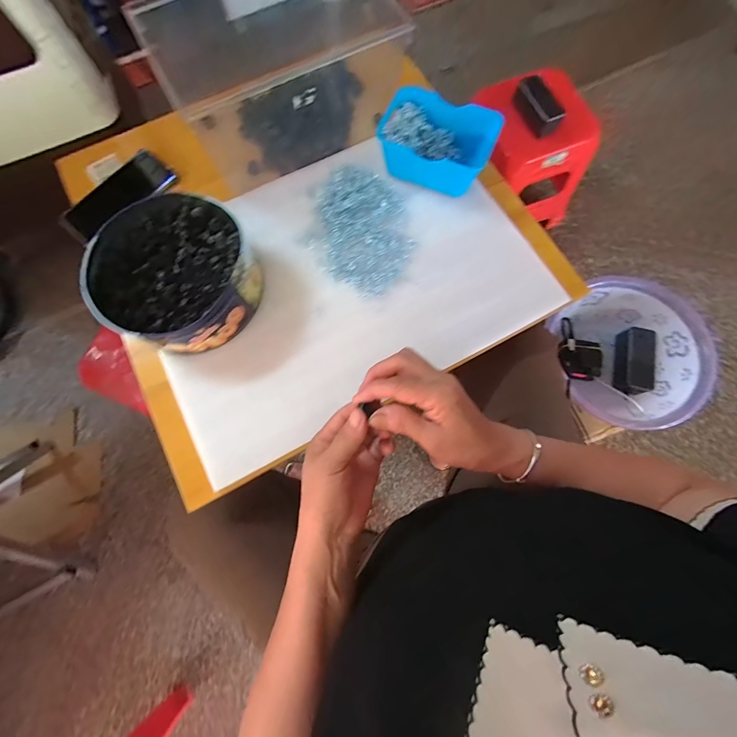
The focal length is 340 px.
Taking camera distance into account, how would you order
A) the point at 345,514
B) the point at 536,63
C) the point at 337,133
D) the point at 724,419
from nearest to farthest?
the point at 345,514 < the point at 337,133 < the point at 724,419 < the point at 536,63

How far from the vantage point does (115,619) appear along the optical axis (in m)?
0.84

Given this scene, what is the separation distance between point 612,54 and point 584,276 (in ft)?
3.23

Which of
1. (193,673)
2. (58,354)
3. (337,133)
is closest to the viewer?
(337,133)

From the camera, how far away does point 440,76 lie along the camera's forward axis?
1132 mm

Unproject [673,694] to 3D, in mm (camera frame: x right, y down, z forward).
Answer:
(132, 140, 148)

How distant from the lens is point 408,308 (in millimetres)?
466

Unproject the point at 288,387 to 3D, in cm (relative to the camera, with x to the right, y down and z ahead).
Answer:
(-10.6, 2.5, 45.4)

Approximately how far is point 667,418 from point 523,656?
67.0 centimetres

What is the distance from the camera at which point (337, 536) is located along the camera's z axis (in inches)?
11.51

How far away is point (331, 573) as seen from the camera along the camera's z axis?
292 millimetres

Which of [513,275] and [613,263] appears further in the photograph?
[613,263]

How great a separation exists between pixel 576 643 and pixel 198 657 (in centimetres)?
97.2

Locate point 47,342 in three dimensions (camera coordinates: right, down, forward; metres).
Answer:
(-0.974, -0.078, 1.040)

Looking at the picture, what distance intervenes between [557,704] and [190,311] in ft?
1.56

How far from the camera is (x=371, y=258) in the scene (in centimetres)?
47.4

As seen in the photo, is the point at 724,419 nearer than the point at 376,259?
No

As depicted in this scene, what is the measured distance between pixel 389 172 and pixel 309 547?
1.654 feet

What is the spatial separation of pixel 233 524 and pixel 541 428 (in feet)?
1.46

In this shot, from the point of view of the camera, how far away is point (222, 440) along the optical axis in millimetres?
431

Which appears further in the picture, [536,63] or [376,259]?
[536,63]

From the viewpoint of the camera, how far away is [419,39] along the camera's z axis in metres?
1.27

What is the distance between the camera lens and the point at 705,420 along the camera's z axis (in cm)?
91.6
